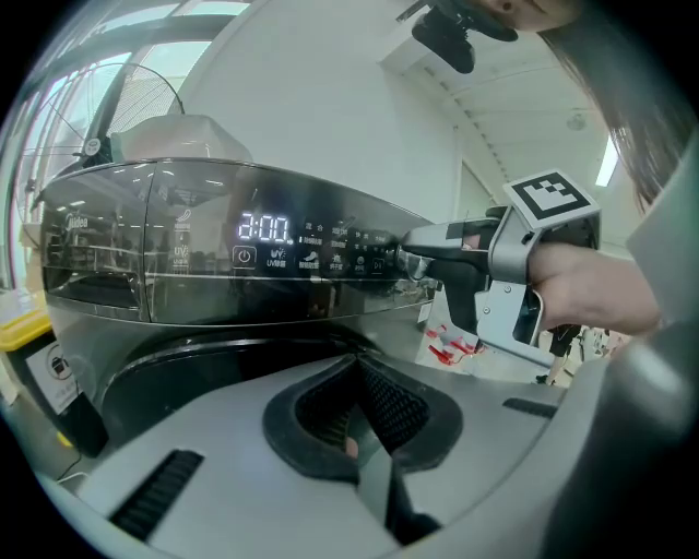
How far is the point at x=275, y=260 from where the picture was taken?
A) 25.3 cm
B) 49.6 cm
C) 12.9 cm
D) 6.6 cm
C
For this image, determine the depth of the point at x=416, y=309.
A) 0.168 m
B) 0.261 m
B
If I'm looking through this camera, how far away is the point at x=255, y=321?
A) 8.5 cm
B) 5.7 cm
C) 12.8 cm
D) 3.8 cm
C
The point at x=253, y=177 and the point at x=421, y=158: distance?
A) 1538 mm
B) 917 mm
A
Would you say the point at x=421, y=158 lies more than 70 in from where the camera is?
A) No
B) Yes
A
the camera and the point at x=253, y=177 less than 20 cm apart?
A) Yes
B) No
A
